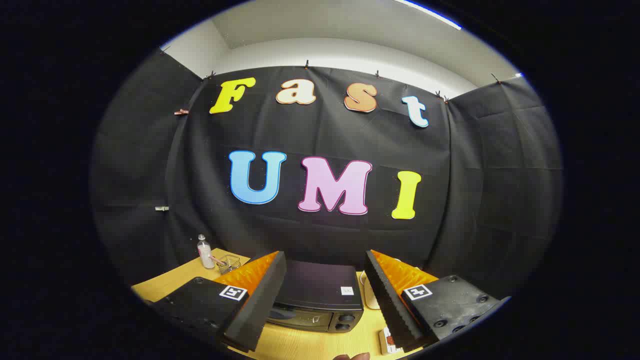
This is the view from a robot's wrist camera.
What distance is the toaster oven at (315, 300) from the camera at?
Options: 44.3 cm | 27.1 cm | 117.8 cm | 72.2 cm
27.1 cm
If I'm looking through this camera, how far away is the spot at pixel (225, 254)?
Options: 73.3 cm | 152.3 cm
73.3 cm
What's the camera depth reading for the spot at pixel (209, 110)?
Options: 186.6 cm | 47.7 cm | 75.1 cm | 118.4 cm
75.1 cm
